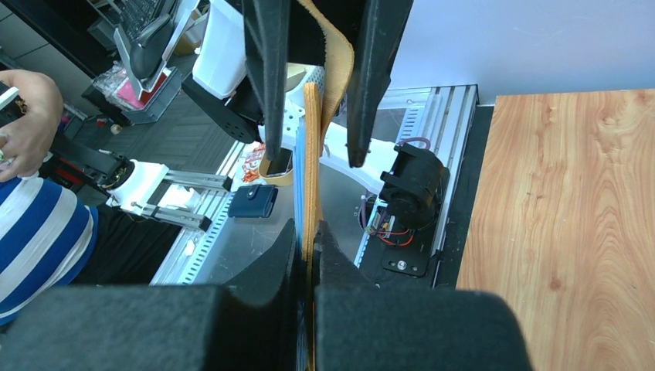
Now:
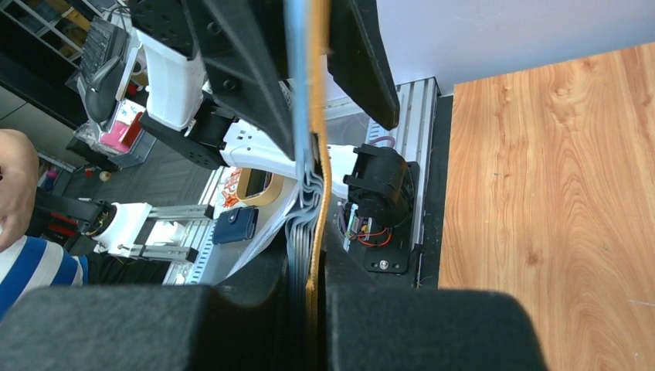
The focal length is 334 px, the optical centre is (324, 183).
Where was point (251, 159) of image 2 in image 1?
[287, 139]
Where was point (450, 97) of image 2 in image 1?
[490, 108]
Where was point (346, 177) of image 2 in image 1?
[384, 173]
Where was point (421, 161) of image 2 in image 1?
[452, 168]
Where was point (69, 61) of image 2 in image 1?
[94, 7]
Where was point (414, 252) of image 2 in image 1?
[434, 257]
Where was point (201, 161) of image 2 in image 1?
[235, 133]
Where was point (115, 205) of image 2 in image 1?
[133, 162]
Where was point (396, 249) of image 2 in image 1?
[416, 251]
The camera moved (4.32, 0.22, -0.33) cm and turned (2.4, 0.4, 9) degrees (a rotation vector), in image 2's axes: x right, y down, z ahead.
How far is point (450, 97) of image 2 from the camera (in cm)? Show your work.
Same point in image 1: (490, 108)
Lens distortion: small
Corrected for the turn = (490, 108) rotated by (-2.4, -0.4, -9) degrees = (473, 98)
Parallax in x = 473 - 450 = 23 px
Pixels from centre = 473 - 324 = 149 px
Depth = (focal length * move right - pixels from centre * move ahead) / parallax = (334 * 4.32 - 149 * (-0.33)) / 23 = (1442.88 - (-49.17)) / 23 = 1492.05 / 23 = 64.9 cm
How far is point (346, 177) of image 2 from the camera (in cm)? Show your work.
Same point in image 1: (384, 173)
Lens distortion: small
Corrected for the turn = (384, 173) rotated by (-2.4, -0.4, -9) degrees = (380, 178)
Parallax in x = 380 - 346 = 34 px
Pixels from centre = 380 - 324 = 56 px
Depth = (focal length * move right - pixels from centre * move ahead) / parallax = (334 * 4.32 - 56 * (-0.33)) / 34 = (1442.88 - (-18.48)) / 34 = 1461.36 / 34 = 43.0 cm
